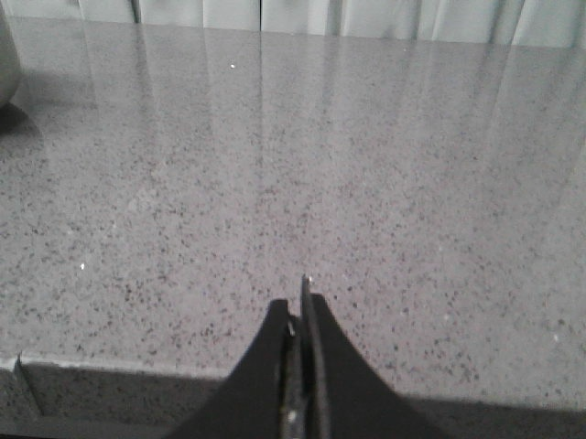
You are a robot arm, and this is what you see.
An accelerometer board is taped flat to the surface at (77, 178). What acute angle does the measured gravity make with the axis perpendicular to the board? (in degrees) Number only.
0
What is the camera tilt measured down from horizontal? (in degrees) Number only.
34
